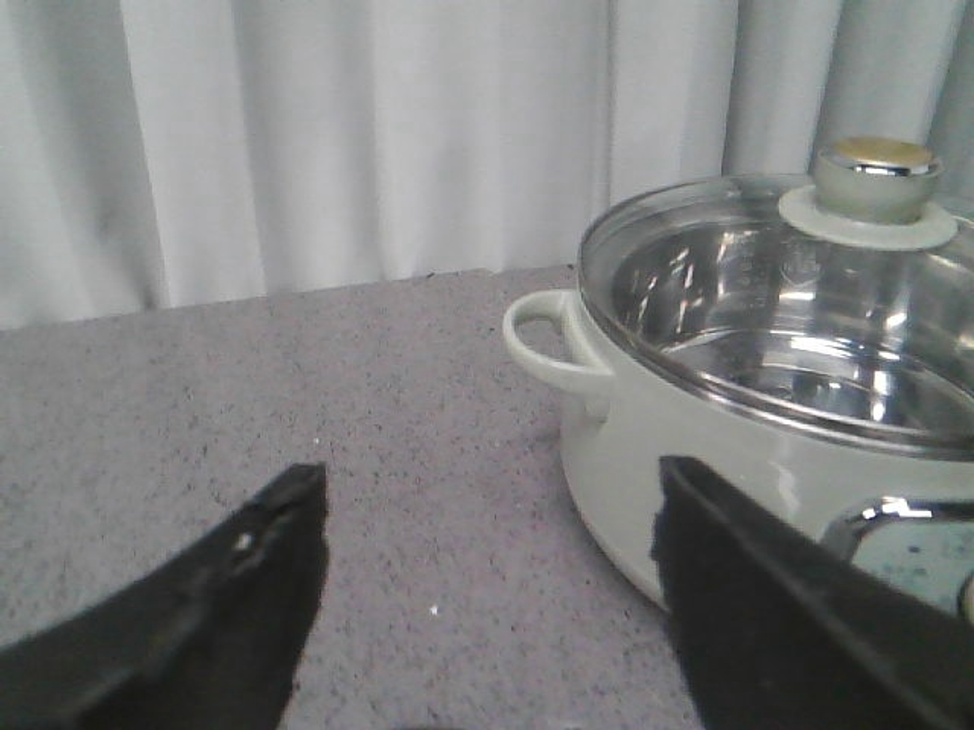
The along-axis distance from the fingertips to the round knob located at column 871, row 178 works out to 20.2 centimeters.
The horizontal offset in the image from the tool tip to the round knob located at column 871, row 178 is 15.4 centimeters right.
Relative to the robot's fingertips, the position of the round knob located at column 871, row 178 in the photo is higher.
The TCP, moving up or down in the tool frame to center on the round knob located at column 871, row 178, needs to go 2.5 centimeters up.
